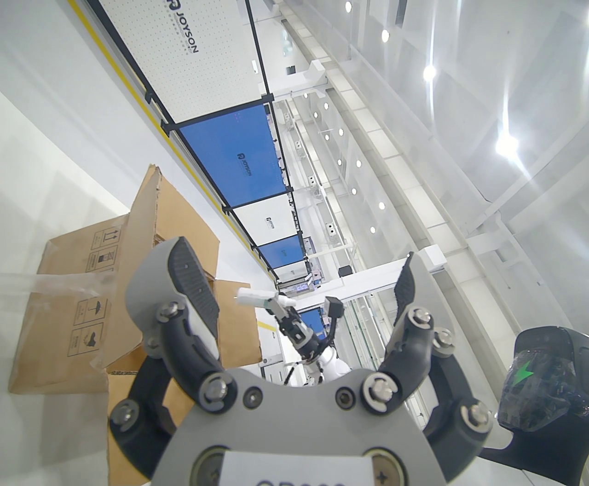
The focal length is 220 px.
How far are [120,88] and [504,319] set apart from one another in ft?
23.45

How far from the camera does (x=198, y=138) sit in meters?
2.44

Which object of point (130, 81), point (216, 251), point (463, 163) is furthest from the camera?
point (463, 163)

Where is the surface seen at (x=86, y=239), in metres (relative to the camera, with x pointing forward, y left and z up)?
(0.320, 0.325, 0.006)

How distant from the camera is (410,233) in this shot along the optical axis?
19.762 feet

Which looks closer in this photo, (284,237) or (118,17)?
(118,17)

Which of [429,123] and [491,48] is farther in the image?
[429,123]

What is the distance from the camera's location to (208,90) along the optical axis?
2.06 meters

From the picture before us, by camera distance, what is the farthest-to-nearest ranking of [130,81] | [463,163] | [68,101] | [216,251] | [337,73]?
[337,73]
[463,163]
[130,81]
[68,101]
[216,251]

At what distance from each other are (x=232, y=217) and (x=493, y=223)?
526.9 cm

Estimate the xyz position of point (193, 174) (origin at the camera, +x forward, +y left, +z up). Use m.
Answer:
(2.666, 1.296, 0.846)

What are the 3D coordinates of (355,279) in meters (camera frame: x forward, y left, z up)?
(5.685, -1.467, -0.925)

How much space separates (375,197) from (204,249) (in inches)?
278.63

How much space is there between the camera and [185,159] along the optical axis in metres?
2.54

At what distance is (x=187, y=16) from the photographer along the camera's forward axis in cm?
156.0

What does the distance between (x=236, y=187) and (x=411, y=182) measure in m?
4.71

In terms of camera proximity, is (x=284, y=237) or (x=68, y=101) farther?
(x=284, y=237)

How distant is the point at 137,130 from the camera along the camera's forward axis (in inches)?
69.61

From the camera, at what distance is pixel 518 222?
13.103 feet

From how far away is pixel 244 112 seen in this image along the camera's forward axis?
233.7cm

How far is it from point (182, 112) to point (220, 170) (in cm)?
81.1

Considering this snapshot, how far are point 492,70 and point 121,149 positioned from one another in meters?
5.59

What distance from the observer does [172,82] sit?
192.7cm
